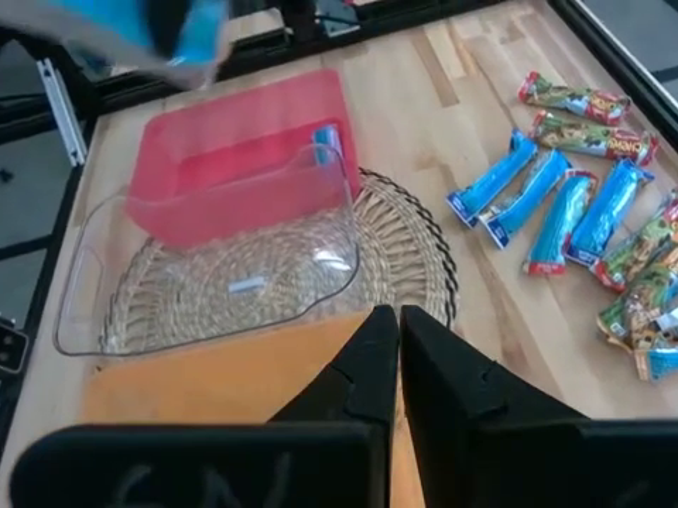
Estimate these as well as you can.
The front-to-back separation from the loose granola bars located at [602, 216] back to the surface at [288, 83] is 17.3 cm.
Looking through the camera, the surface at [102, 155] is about 69.1 cm away.
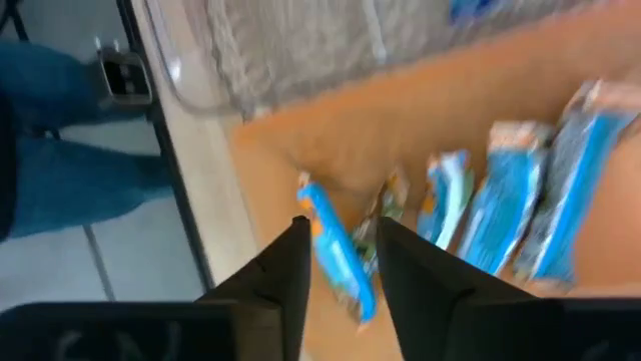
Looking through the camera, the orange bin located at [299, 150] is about 28.5 cm away.
